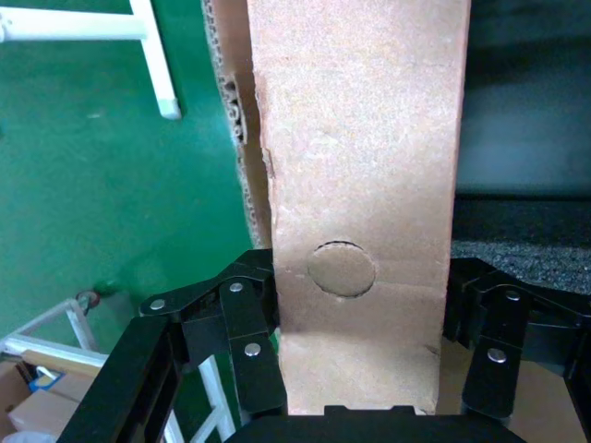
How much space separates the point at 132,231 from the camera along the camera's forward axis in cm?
135.5

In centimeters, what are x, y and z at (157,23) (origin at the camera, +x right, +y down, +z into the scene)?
(-32.0, -46.1, 95.2)

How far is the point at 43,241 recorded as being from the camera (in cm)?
158.1

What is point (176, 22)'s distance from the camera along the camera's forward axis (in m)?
0.93

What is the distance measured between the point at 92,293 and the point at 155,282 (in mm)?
368

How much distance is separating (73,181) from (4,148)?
286 mm

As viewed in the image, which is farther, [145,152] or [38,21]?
[145,152]

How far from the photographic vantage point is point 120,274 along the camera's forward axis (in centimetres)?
150.5

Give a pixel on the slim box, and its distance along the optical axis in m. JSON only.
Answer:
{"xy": [357, 138], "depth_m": 0.114}

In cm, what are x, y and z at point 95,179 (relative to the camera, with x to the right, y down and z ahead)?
(-63.1, -13.3, 130.0)

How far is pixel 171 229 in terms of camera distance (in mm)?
1280

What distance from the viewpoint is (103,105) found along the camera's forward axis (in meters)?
1.14

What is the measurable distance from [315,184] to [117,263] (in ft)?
4.96

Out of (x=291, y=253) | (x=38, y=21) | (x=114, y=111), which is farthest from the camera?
(x=114, y=111)

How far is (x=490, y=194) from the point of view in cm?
42.1

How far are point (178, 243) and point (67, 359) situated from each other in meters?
0.48

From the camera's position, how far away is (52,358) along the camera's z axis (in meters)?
1.27

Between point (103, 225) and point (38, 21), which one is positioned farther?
point (103, 225)
